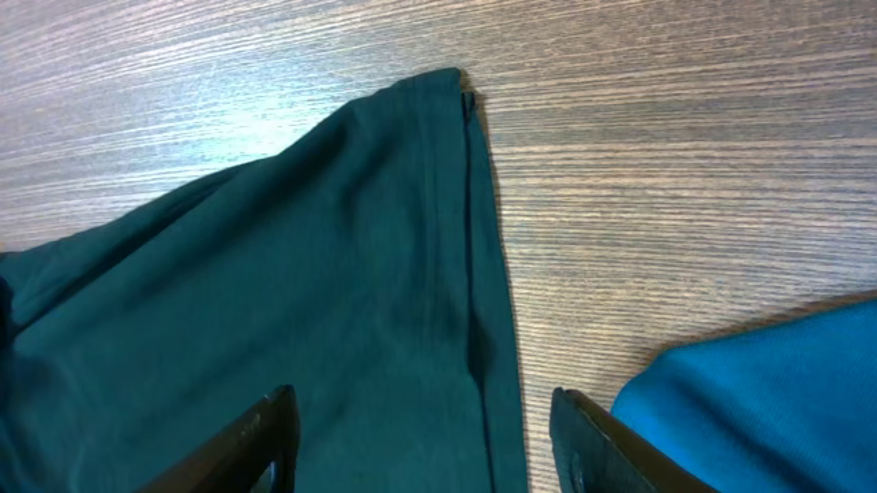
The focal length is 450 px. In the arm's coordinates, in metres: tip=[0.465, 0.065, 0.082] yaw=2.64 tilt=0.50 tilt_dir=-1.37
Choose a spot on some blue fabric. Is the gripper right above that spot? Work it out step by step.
Blue fabric: pixel (750, 403)
Where the gripper would land: (509, 319)
Offset right in the picture ~ 0.082 m
Offset up in the picture ~ -0.021 m
Picture right, in the arm's axes = (cos(yaw), sin(yaw)) = (cos(2.64), sin(2.64)) = (-0.877, 0.481)
Picture up, in the arm's axes = (-sin(yaw), cos(yaw)) = (-0.481, -0.877)
Move = offset right * picture right + offset up * picture up = 0.082 * (-0.877, 0.481) + (-0.021) * (-0.481, -0.877) = (-0.062, 0.058) m
New position = tip + move = (0.465, 0.065) + (-0.062, 0.058) = (0.403, 0.123) m
Distance to move = sqrt((-0.062)**2 + 0.058**2) = 0.085 m
Lined up (within 0.02 m)? 0.085 >= 0.02, so no
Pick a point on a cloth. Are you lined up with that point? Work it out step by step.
Cloth: pixel (306, 274)
Where the gripper would land: (509, 319)
Offset right in the picture ~ -0.099 m
Offset up in the picture ~ 0.013 m
Picture right, in the arm's axes = (cos(yaw), sin(yaw)) = (cos(2.64), sin(2.64)) = (-0.877, 0.481)
Picture up, in the arm's axes = (-sin(yaw), cos(yaw)) = (-0.481, -0.877)
Move = offset right * picture right + offset up * picture up = -0.099 * (-0.877, 0.481) + 0.013 * (-0.481, -0.877) = (0.081, -0.059) m
New position = tip + move = (0.465, 0.065) + (0.081, -0.059) = (0.546, 0.006) m
Distance to move = sqrt(0.081**2 + (-0.059)**2) = 0.100 m
Lined up (within 0.02 m)? 0.100 >= 0.02, so no
